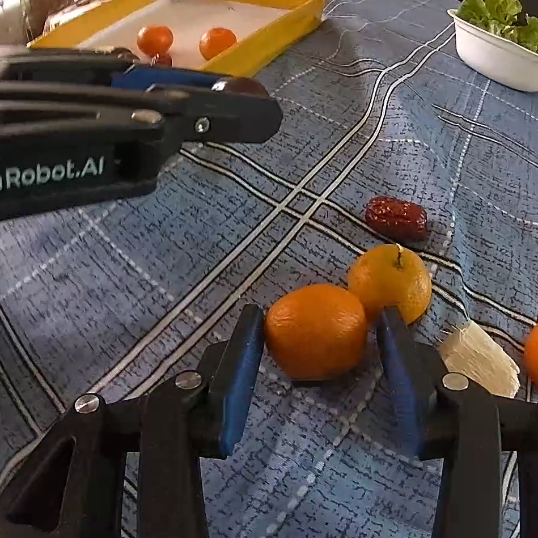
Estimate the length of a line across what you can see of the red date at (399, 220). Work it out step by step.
True size ≈ 3.2 cm
Opposite edges: (364, 211), (428, 228)
Size in pixels = √((428 − 364)² + (228 − 211)²) = 66 px
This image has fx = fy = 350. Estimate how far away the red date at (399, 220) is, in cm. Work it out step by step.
Distance from the camera = focal length × true size ÷ size in pixels = 350 × 3.2 ÷ 66 = 17.0 cm
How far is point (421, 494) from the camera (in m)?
0.09
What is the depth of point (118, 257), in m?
0.15
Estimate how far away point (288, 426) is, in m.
0.11
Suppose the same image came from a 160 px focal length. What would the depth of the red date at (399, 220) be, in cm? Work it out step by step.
Distance from the camera = focal length × true size ÷ size in pixels = 160 × 3.2 ÷ 66 = 7.8 cm
